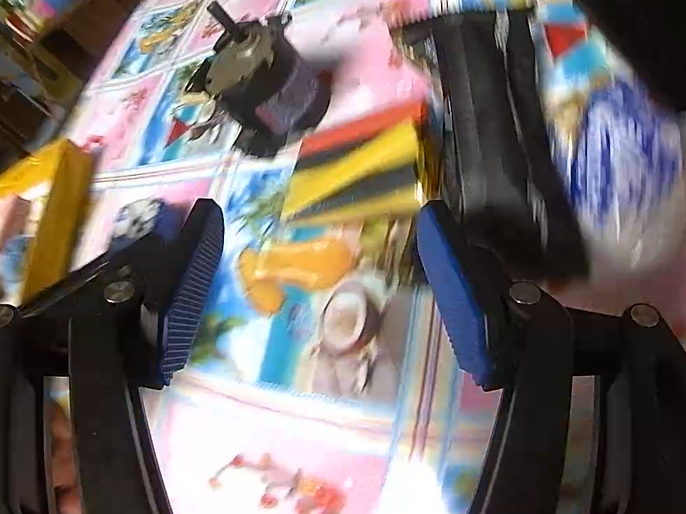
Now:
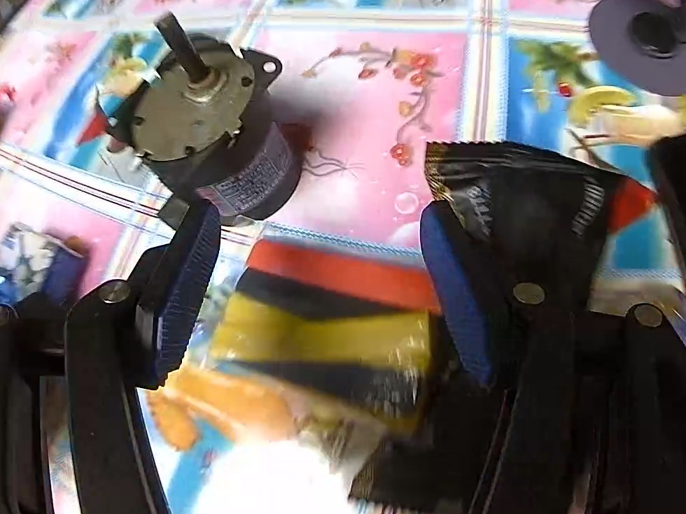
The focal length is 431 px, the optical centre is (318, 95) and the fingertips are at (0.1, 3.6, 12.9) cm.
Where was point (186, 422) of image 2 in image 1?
[276, 289]
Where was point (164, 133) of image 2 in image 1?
[227, 79]
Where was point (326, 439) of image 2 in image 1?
[378, 260]
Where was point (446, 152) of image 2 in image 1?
[405, 28]
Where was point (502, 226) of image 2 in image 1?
[449, 57]
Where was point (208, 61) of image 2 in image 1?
[248, 33]
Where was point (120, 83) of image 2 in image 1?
[190, 98]
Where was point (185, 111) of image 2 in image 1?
[238, 64]
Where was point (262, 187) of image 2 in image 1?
[301, 101]
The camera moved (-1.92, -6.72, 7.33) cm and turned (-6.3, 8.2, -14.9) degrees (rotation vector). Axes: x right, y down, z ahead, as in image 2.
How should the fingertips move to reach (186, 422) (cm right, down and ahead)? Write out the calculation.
In image 1: (276, 289)
Lens distortion: too large to triangulate
Depth ≈ 12.9 cm
Right of the camera ≈ -5.2 cm
Down from the camera ≈ 13.0 cm
From the fingertips = (right, down, depth) - fingertips = (-5.2, 13.0, 12.9) - (0.1, 3.6, 12.9) = (-5.3, 9.4, 0.0) cm
Between the fingers? no
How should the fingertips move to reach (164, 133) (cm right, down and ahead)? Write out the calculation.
In image 1: (227, 79)
Lens distortion: small
With the camera's turn undone = (227, 79) rotated by (6.3, -8.2, 14.9) degrees = (173, -3)
Shift in y = -3 - 133 = -136 px
Pixels from centre = -3 - 95 = -98 px
Depth = (focal length · move down - pixels from centre · move ahead) / shift = (431 · (-6.72) - (-98) · 7.33) / (-136) = (-2896.32 - (-718.34)) / (-136) = -2177.98 / (-136) = 16.0 cm
Right of the camera ≈ -6.0 cm
Down from the camera ≈ 1.5 cm
From the fingertips = (right, down, depth) - fingertips = (-6.0, 1.5, 16.0) - (0.1, 3.6, 12.9) = (-6.1, -2.1, 3.1) cm
Between the fingers? no
